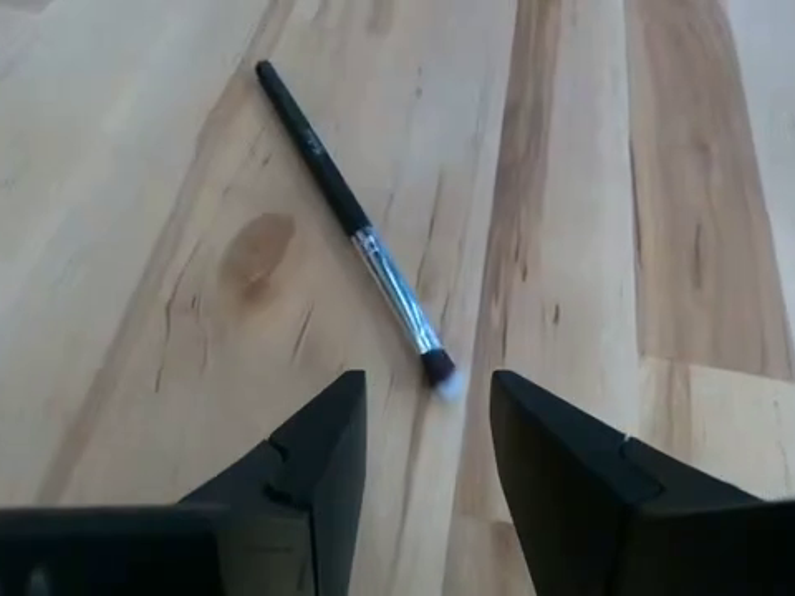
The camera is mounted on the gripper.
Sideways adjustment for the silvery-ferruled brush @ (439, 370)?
right 0.4 cm
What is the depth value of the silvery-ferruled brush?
13.8 cm
